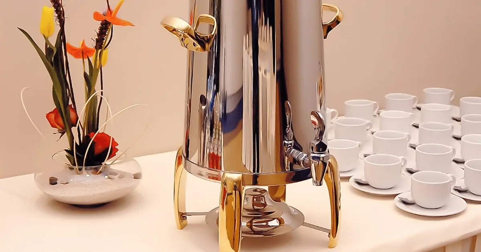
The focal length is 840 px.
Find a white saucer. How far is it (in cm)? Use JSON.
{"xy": [439, 212], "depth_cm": 177.6}
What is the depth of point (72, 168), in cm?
182.1
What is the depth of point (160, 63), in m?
2.177
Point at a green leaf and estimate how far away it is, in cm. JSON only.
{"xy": [55, 83], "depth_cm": 178.6}
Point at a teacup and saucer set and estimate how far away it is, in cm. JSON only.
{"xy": [431, 196], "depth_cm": 178.5}
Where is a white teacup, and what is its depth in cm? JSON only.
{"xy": [431, 188], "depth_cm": 178.1}
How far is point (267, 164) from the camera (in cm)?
154.5
